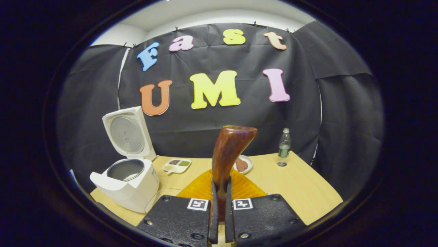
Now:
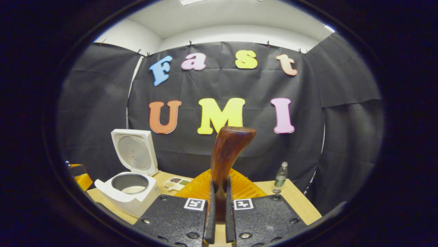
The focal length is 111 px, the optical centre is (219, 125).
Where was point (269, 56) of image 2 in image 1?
[257, 34]
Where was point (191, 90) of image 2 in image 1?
[180, 69]
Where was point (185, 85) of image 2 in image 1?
[174, 65]
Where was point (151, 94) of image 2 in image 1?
[140, 79]
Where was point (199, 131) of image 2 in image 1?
[193, 106]
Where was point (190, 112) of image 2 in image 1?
[181, 89]
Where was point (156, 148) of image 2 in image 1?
[150, 130]
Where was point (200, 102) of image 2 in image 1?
[191, 78]
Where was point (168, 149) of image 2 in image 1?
[163, 130]
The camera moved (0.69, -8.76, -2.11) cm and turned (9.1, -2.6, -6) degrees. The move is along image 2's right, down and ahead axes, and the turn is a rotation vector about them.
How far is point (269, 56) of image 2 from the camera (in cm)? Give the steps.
Same point in image 1: (257, 34)
Lens distortion: too large to triangulate
Depth ≈ 72.0 cm
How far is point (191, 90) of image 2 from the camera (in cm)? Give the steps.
Same point in image 1: (180, 69)
Lens distortion: too large to triangulate
Depth ≈ 80.7 cm
